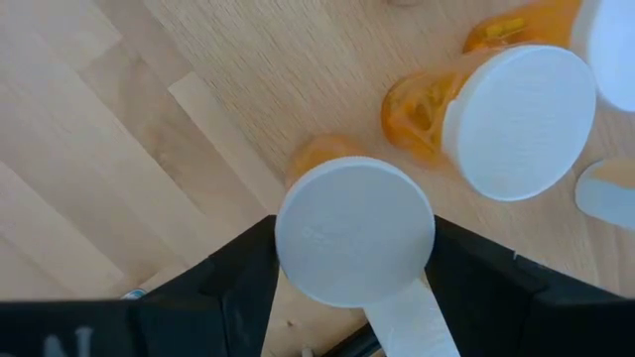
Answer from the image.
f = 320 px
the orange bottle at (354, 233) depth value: 8.6 cm
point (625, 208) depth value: 15.3 cm
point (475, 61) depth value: 9.3 cm
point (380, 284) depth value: 9.1 cm
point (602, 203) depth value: 16.4 cm
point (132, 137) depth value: 27.2 cm
